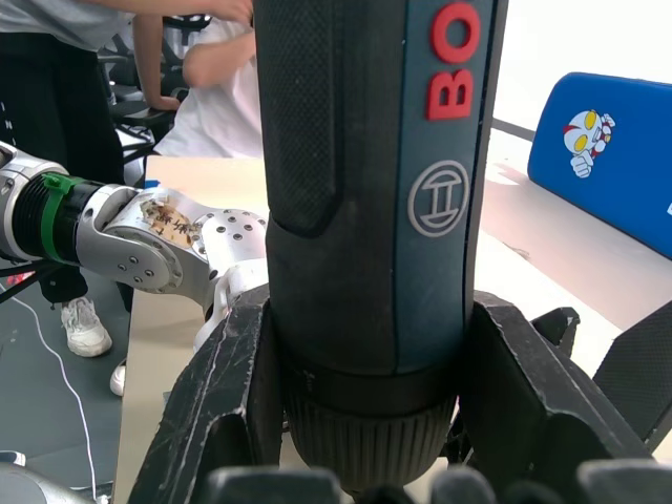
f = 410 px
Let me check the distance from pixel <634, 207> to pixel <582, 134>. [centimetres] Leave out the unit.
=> 14.9
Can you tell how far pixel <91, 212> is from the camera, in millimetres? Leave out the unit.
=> 256
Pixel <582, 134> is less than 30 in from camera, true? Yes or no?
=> Yes.
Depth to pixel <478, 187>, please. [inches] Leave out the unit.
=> 2.5
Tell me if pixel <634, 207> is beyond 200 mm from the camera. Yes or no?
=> Yes.
